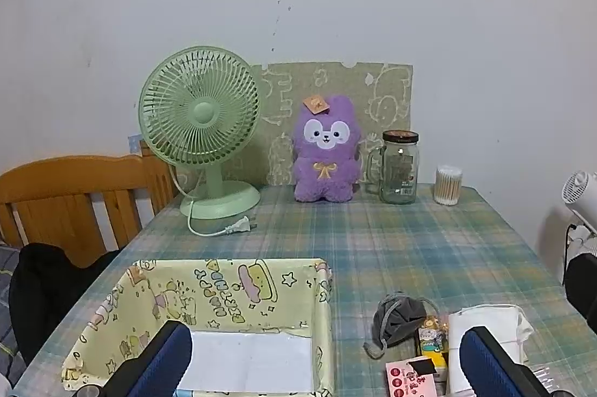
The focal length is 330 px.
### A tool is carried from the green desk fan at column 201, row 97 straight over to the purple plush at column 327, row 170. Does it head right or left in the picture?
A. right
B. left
A.

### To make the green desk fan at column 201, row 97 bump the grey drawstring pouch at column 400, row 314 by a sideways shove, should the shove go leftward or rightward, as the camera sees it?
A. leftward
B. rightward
B.

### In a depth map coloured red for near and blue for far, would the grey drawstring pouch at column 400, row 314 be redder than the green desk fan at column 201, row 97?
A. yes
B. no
A.

